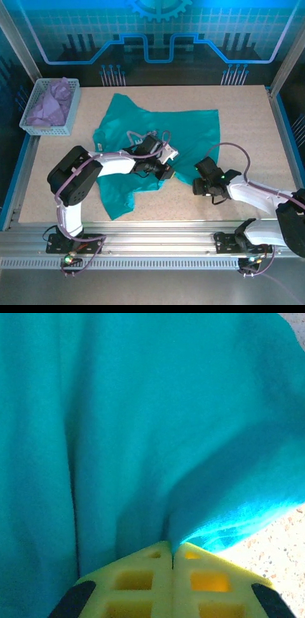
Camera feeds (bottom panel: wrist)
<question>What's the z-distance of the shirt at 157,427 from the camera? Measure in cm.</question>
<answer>12.0 cm</answer>
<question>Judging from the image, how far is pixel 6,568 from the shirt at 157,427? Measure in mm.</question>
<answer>82 mm</answer>
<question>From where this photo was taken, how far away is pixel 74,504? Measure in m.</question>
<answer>0.102 m</answer>
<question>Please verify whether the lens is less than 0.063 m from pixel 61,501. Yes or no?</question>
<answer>no</answer>
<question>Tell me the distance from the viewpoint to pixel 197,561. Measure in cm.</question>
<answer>7.3 cm</answer>
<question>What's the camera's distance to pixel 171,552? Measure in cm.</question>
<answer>8.0 cm</answer>
